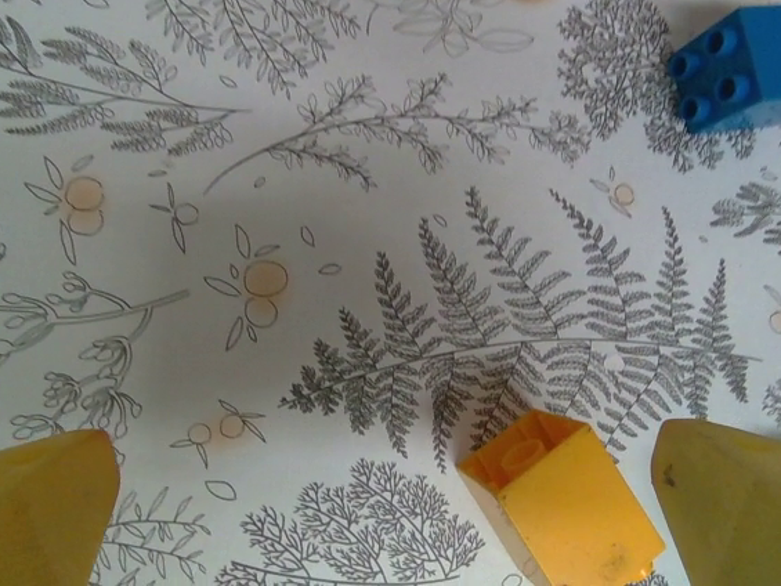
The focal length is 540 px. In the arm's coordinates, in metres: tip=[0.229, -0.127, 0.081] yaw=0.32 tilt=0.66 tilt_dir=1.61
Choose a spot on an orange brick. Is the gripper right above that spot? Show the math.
Orange brick: at (563, 505)
Spot straight below the gripper: (334, 412)
Offset right in the picture ≈ 0.054 m
Offset up in the picture ≈ -0.022 m
Picture right, in the arm's axes = (cos(yaw), sin(yaw)) = (cos(0.32), sin(0.32)) = (0.949, 0.315)
Picture up, in the arm's axes = (-sin(yaw), cos(yaw)) = (-0.315, 0.949)
Move = offset right × picture right + offset up × picture up = 0.054 × (0.949, 0.315) + (-0.022) × (-0.315, 0.949) = (0.058, -0.004) m
Target = tip + move = (0.229, -0.127) + (0.058, -0.004) = (0.287, -0.131) m
Length of the move = √(0.058² + (-0.004)²) = 0.058 m
Lined up (within 0.02 m)? 0.058 ≥ 0.02, so no
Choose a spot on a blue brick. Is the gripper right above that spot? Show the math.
Blue brick: at (736, 61)
Spot straight below the gripper: (334, 412)
Offset right in the picture ≈ 0.126 m
Offset up in the picture ≈ 0.108 m
Picture right, in the arm's axes = (cos(yaw), sin(yaw)) = (cos(0.32), sin(0.32)) = (0.949, 0.315)
Picture up, in the arm's axes = (-sin(yaw), cos(yaw)) = (-0.315, 0.949)
Move = offset right × picture right + offset up × picture up = 0.126 × (0.949, 0.315) + 0.108 × (-0.315, 0.949) = (0.086, 0.142) m
Target = tip + move = (0.229, -0.127) + (0.086, 0.142) = (0.315, 0.015) m
Length of the move = √(0.086² + 0.142²) = 0.166 m
Lined up (within 0.02 m)? 0.166 ≥ 0.02, so no
